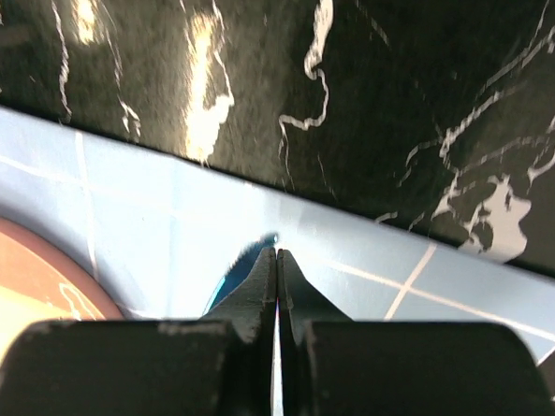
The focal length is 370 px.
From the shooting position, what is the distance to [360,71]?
131mm

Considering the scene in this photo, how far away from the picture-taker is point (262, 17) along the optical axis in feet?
0.42

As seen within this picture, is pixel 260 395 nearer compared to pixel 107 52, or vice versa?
pixel 260 395

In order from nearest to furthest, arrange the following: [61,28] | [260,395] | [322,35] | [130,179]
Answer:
[260,395] < [322,35] < [61,28] < [130,179]

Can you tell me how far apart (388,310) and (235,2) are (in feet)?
0.49

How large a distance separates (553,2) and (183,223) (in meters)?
0.16

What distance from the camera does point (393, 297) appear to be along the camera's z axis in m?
0.17

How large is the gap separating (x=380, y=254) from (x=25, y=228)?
19.7 cm

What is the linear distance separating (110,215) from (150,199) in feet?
0.09

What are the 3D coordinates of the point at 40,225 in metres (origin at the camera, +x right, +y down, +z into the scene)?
(-0.135, 0.010, 0.208)

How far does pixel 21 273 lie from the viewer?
0.22 metres

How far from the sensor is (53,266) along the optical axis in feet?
0.66

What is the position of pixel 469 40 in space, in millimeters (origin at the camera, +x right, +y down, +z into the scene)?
(63, -55, 118)

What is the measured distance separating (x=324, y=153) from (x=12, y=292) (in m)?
0.22

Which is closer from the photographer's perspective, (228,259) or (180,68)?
(180,68)

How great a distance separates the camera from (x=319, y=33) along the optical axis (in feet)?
0.42

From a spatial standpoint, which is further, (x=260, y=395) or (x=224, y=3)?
(x=224, y=3)

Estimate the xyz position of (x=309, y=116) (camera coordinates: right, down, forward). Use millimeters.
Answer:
(12, -36, 143)

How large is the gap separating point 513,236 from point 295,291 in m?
0.10

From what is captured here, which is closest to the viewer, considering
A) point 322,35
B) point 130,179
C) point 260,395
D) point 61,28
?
point 260,395

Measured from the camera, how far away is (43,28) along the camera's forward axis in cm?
15.1

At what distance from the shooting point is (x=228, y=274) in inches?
7.58

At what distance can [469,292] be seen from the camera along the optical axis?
16.4 cm
